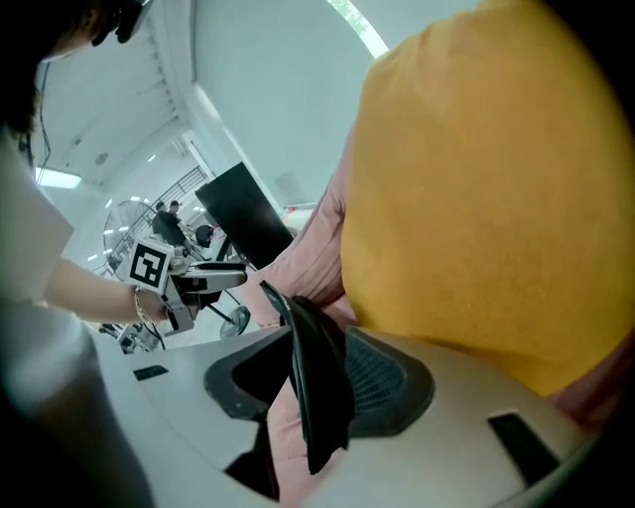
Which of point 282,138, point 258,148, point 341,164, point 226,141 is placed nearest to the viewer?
point 341,164

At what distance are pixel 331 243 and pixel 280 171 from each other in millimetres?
1126

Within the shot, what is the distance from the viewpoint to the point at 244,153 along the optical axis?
141.8 cm

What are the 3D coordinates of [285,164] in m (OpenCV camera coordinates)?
(-0.267, -0.705, 1.071)

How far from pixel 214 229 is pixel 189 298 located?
296.4 cm

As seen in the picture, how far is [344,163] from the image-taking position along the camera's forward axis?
13.64 inches

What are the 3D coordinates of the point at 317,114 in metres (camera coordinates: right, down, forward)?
(-0.004, -0.655, 0.558)

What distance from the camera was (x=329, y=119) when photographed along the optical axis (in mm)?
545

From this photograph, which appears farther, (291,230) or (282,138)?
(291,230)

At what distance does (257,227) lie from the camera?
1068mm

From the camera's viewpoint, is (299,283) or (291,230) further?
(291,230)

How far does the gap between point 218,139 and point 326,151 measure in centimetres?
153.6

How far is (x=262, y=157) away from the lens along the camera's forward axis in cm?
122.6

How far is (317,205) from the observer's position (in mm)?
428

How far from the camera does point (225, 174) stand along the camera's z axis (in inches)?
33.71

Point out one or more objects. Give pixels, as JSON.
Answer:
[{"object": "black strap", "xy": [317, 388]}, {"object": "cushion", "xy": [486, 199]}]

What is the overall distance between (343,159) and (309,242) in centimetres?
24.5

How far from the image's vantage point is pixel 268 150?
107.2 centimetres
